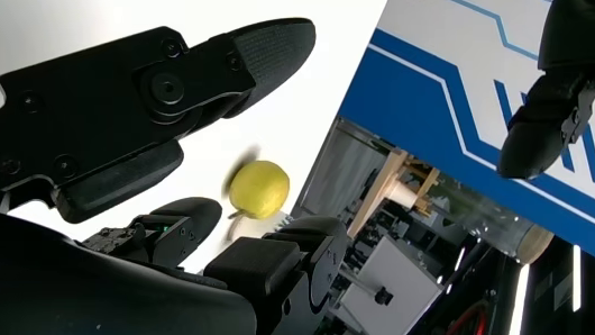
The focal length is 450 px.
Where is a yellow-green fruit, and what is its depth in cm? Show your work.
Pixel: (261, 184)
Endpoints: (243, 213), (276, 165)
Span in pixels = √((276 − 243)² + (213 − 165)²) = 58 px
Physical span ≈ 7.1 cm
Distance = focal length × physical span / span in pixels = 450 × 7.1 / 58 = 55.1 cm
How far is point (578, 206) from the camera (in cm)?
103.9
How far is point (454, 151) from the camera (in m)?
1.19
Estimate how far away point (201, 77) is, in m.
0.09
